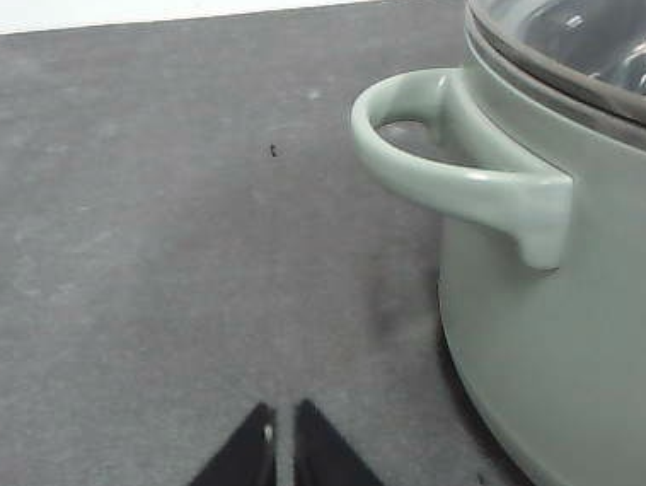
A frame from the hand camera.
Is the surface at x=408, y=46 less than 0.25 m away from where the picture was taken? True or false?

False

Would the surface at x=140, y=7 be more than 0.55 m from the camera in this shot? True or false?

True

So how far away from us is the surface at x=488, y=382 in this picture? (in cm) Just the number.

23.7

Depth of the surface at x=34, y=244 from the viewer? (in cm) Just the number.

40.1

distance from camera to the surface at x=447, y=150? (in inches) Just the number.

8.7

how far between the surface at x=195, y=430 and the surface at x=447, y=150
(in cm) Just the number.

14.2

